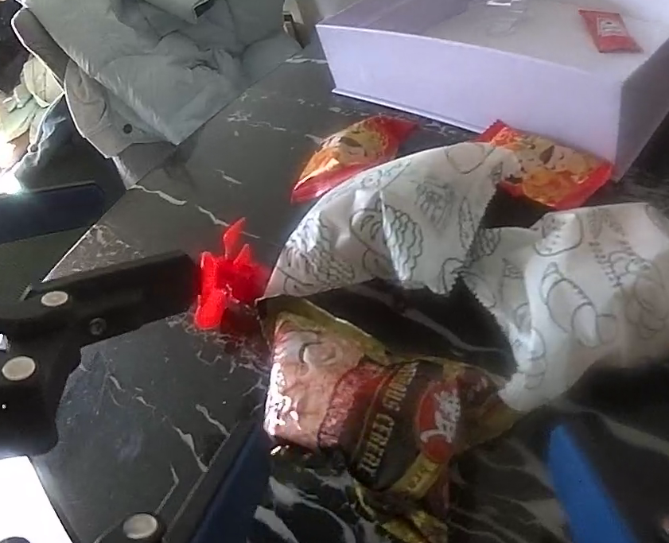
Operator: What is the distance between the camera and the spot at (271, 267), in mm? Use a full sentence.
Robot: The spot at (271, 267) appears at a camera distance of 254 mm.
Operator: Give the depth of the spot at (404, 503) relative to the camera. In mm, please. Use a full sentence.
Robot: The distance from the camera to the spot at (404, 503) is 120 mm.
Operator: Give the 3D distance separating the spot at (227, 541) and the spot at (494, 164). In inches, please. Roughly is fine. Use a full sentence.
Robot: Measured point to point, the spot at (227, 541) and the spot at (494, 164) are 7 in apart.
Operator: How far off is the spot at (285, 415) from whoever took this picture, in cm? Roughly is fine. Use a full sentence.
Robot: From the viewpoint of this photo, the spot at (285, 415) is 14 cm away.
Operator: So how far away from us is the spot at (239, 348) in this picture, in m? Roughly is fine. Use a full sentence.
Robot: From the viewpoint of this photo, the spot at (239, 348) is 0.23 m away.
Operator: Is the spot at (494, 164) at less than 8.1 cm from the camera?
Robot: nope
